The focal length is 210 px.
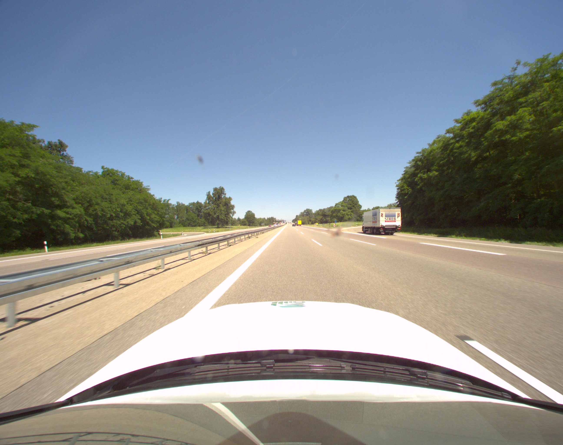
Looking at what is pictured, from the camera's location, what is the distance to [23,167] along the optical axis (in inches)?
873

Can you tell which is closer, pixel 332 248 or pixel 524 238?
pixel 332 248

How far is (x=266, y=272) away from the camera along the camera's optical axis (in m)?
6.72

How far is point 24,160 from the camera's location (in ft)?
70.4

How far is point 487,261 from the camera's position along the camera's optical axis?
8107 mm

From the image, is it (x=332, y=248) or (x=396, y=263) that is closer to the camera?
(x=396, y=263)

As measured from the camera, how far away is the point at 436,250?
11.6 metres

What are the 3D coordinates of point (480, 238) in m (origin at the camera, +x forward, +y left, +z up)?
(20.04, -18.53, -1.60)

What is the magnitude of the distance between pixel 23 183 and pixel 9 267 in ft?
64.7

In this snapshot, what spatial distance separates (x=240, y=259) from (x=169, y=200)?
6599cm

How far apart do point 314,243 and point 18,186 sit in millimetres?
30430

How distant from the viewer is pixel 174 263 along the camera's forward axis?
8.73 m

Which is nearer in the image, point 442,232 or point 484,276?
point 484,276

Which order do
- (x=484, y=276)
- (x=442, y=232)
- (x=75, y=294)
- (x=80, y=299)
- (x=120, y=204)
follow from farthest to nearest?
1. (x=120, y=204)
2. (x=442, y=232)
3. (x=484, y=276)
4. (x=75, y=294)
5. (x=80, y=299)

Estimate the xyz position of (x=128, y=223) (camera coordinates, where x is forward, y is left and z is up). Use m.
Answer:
(36.54, 27.18, -0.44)

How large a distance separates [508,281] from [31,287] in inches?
387

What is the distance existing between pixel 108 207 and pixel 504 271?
154 ft

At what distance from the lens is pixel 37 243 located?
85.6 ft

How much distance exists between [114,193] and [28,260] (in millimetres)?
23956

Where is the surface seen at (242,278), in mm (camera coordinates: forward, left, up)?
(5958, 1213, -1600)

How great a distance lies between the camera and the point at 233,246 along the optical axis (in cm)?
1517

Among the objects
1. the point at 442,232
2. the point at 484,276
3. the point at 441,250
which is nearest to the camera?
the point at 484,276

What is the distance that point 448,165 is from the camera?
30068 millimetres
